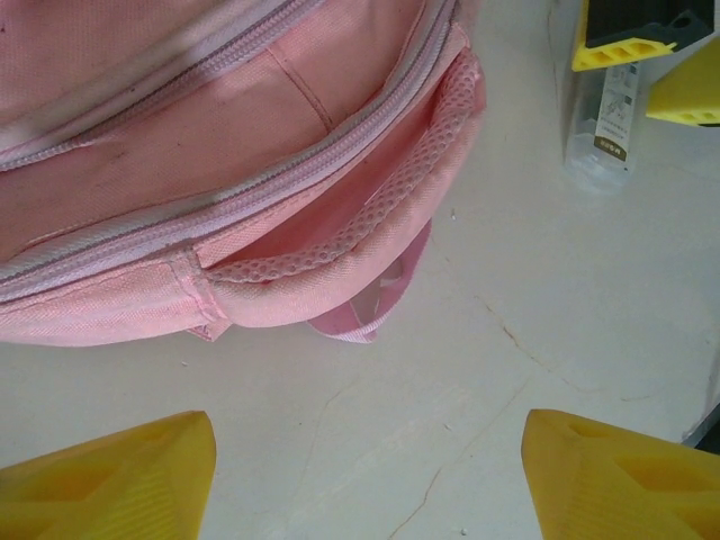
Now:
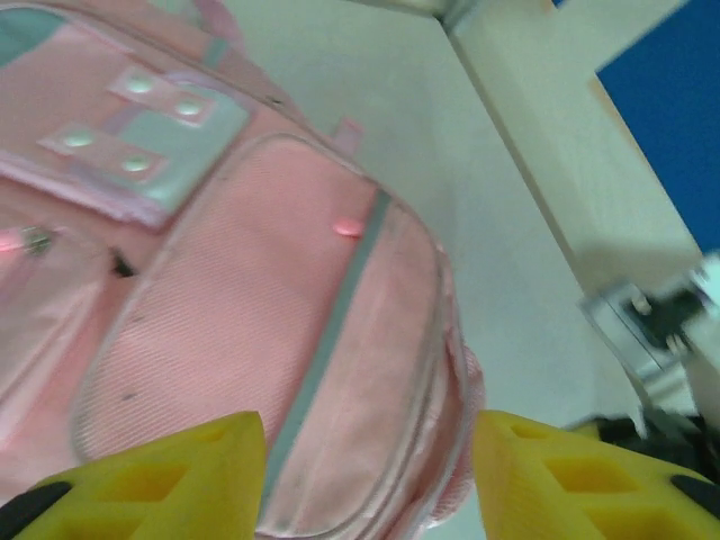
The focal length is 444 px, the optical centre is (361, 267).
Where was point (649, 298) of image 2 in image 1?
moved
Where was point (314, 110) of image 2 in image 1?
out of view
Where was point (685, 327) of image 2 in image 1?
moved
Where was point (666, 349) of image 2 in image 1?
moved
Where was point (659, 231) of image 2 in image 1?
out of view
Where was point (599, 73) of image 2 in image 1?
out of view
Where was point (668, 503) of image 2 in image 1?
on the gripper
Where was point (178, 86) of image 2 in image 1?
out of view
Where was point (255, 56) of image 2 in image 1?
out of view
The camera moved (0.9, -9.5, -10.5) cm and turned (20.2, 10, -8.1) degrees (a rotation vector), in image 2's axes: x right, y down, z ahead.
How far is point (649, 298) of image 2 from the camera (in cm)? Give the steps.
Same point in image 1: it moved, so can't triangulate
Depth by eye ≈ 17.8 cm
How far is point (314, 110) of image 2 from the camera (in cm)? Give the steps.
Same point in image 1: out of view, so can't triangulate
Depth by eye ≈ 47.1 cm
